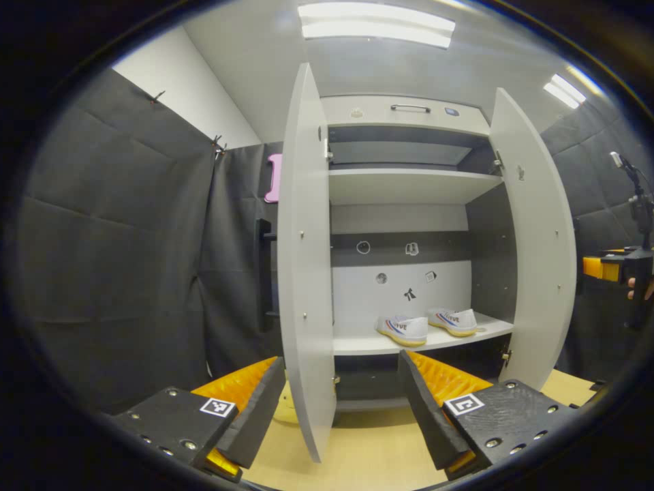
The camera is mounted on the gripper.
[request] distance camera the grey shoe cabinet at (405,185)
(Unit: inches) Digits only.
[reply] 21.9
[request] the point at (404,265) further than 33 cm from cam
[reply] yes
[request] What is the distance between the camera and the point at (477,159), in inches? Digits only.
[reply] 21.0
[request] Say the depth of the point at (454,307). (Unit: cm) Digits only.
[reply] 66.7
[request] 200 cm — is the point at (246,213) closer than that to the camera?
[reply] yes
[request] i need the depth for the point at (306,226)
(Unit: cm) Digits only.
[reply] 26.6
